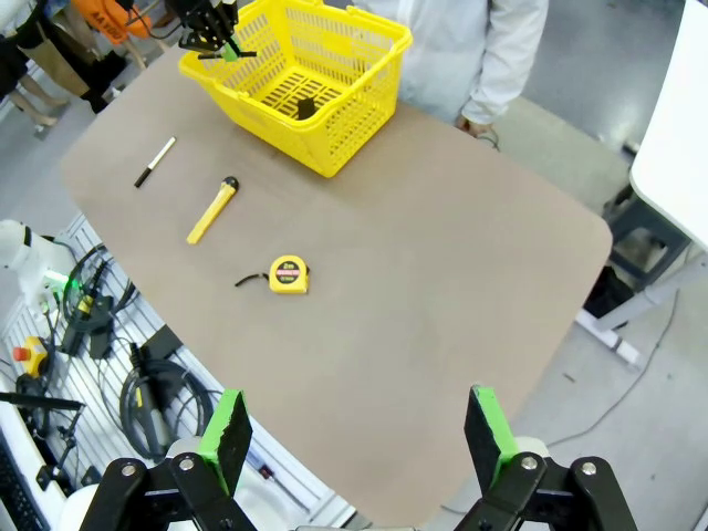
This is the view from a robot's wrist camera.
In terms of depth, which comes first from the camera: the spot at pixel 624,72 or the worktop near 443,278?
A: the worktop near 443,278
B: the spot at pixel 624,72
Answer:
A
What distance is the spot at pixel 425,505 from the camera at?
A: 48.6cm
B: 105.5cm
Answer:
A
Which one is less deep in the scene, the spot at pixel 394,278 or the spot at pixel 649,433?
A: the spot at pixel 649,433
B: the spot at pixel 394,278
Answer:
B
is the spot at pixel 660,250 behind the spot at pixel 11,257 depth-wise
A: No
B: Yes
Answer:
B
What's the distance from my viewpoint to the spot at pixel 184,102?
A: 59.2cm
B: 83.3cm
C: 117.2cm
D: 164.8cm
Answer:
B
